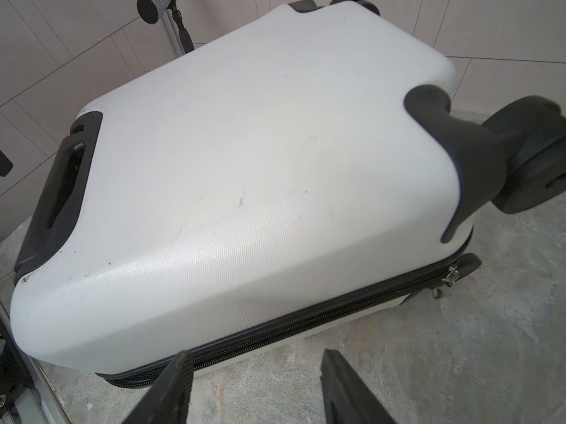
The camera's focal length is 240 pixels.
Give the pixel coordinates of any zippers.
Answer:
(295, 329)
